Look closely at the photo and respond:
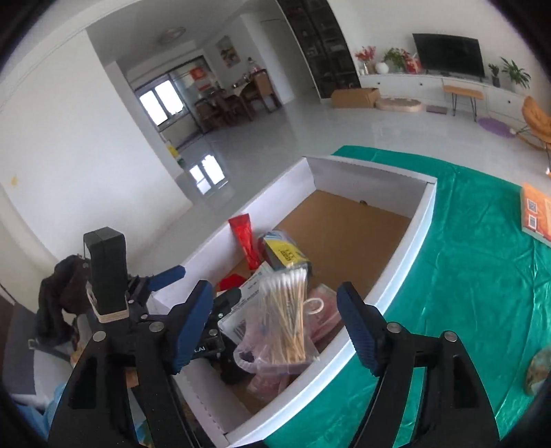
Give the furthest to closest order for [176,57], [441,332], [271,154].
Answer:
[176,57] > [271,154] > [441,332]

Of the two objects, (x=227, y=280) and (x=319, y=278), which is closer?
(x=319, y=278)

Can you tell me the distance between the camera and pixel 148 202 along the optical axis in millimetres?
1715

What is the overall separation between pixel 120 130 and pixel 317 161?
1.74 metres

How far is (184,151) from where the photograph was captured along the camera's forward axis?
419.3 centimetres

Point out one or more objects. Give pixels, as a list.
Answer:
- green cloth [482,276]

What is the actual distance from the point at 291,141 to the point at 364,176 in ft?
6.93

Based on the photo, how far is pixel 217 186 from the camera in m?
2.19

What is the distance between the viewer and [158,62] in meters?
3.27

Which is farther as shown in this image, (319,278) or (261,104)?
(261,104)

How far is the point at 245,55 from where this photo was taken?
3282 millimetres

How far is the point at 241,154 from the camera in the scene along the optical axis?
261.7 centimetres

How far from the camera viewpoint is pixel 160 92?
3.73 metres

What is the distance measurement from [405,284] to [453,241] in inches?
5.11

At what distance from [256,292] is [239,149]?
9.260 feet

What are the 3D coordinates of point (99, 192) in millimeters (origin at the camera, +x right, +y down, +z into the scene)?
(-1463, -296, 1333)

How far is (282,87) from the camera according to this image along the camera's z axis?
11.765 ft

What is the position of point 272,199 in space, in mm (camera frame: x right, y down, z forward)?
(-1, -61, 464)
